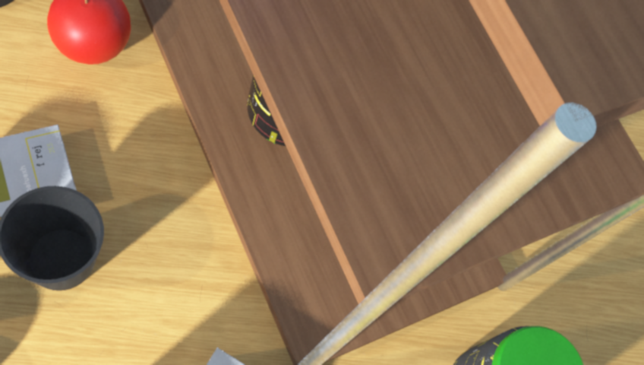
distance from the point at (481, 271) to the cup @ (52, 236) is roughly 42.7 centimeters
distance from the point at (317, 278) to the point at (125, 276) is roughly 18.4 centimeters
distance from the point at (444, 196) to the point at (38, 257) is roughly 41.1 centimeters
